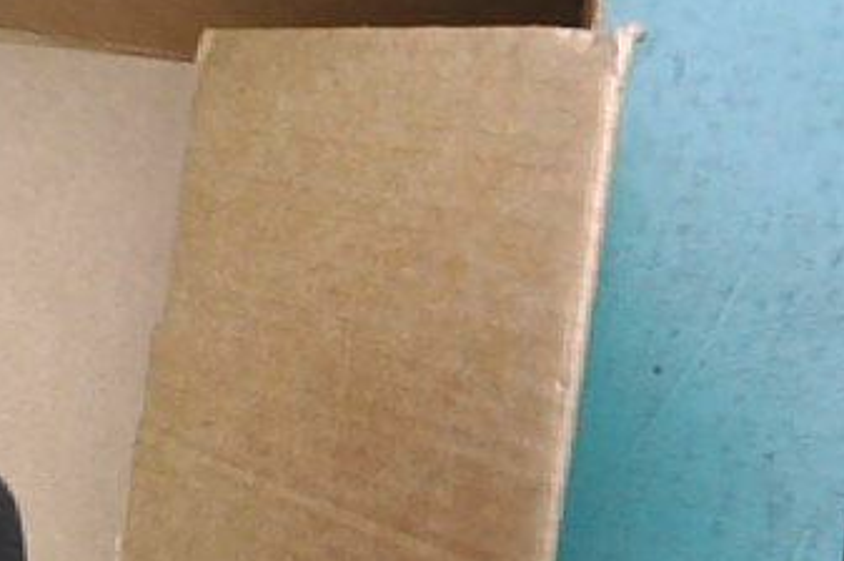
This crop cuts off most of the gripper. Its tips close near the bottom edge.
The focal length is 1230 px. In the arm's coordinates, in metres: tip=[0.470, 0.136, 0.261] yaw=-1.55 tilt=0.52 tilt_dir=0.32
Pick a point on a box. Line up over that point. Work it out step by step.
Box: pixel (11, 128)
Going straight down, the gripper lands at: (532, 466)
Gap right in the picture ≈ -0.131 m
Gap up in the picture ≈ 0.081 m
Picture right, in the arm's axes = (cos(yaw), sin(yaw)) = (cos(-1.55), sin(-1.55)) = (0.021, -1.000)
Picture up, in the arm's axes = (-sin(yaw), cos(yaw)) = (1.000, 0.021)
Move = gap right * picture right + gap up * picture up = -0.131 * (0.021, -1.000) + 0.081 * (1.000, 0.021) = (0.078, 0.133) m
New position = tip + move = (0.470, 0.136) + (0.078, 0.133) = (0.548, 0.269) m
Length of the move = sqrt(0.078^2 + 0.133^2) = 0.154 m
Lined up before moving (within 0.02 m)? 0.154 >= 0.02, so no
